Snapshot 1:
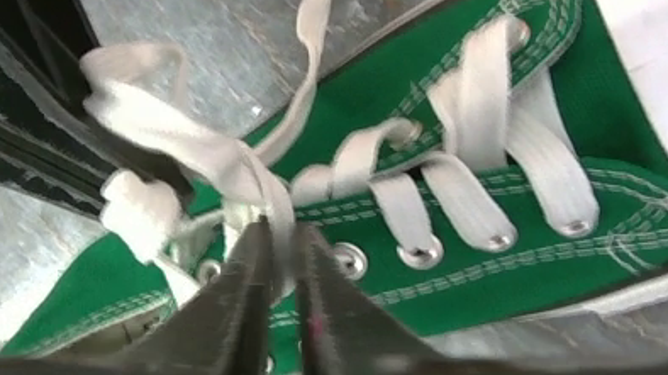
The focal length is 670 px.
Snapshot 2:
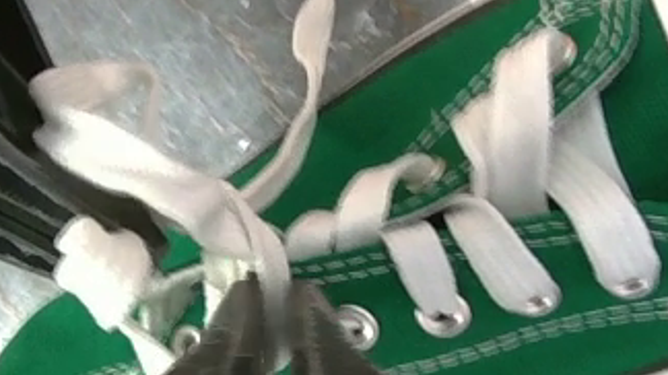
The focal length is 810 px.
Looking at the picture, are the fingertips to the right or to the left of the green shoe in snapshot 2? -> left
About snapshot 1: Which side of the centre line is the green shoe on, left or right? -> right
